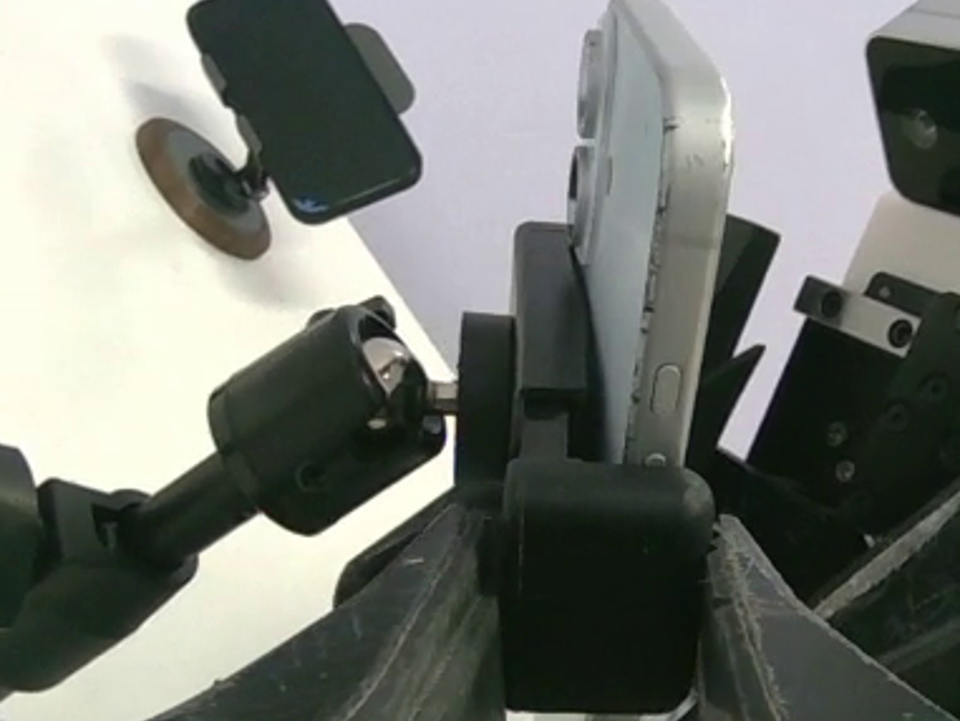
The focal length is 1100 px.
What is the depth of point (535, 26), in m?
0.801
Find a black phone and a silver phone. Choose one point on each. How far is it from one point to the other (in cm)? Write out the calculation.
Black phone: pixel (288, 66), depth ~ 57.9 cm
Silver phone: pixel (658, 134), depth ~ 11.6 cm
Offset across the image ~ 24.2 cm
Depth offset = 57.9 - 11.6 = 46.3 cm
Distance = sqrt(offset across the image**2 + depth offset**2) = sqrt(24.2**2 + 46.3**2) = 52.2 cm
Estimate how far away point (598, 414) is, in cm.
14.4
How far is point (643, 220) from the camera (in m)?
0.123
